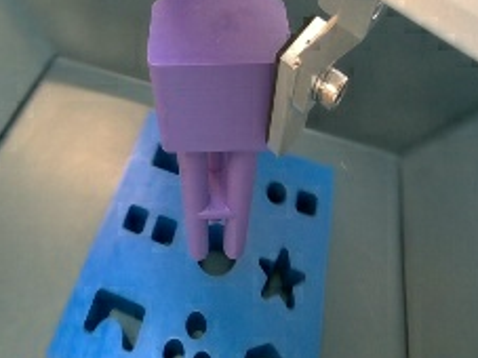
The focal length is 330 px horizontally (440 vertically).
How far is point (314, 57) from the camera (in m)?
0.112
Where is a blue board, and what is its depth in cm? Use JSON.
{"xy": [148, 325], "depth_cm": 29.8}
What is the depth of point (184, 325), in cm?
29.7
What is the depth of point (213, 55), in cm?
12.4
